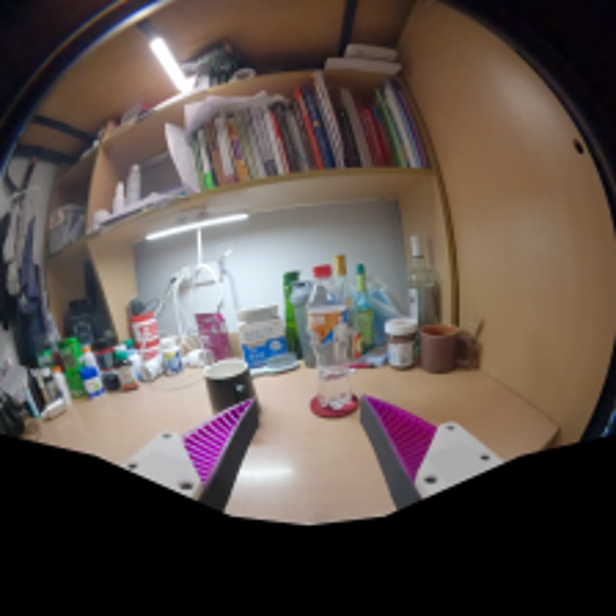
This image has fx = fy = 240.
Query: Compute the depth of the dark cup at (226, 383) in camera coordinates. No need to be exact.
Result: approximately 39 cm
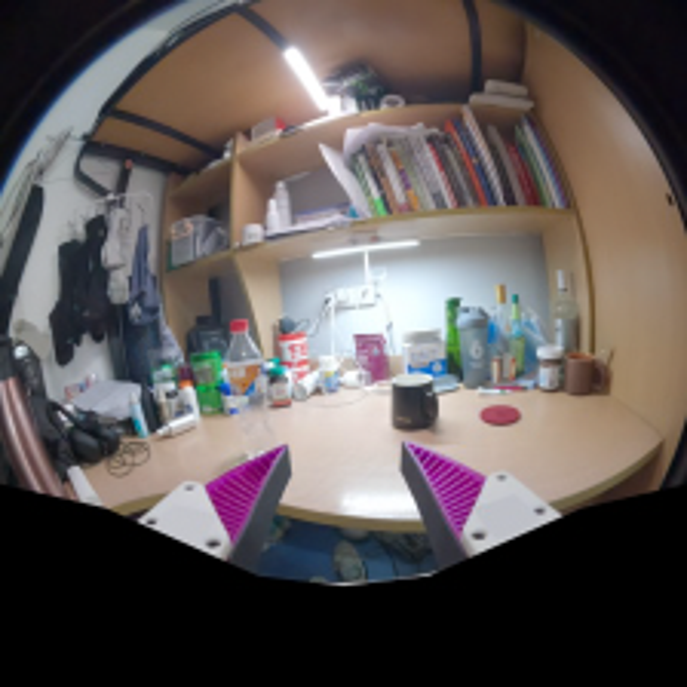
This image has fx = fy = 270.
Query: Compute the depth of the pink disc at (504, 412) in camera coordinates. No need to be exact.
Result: approximately 50 cm
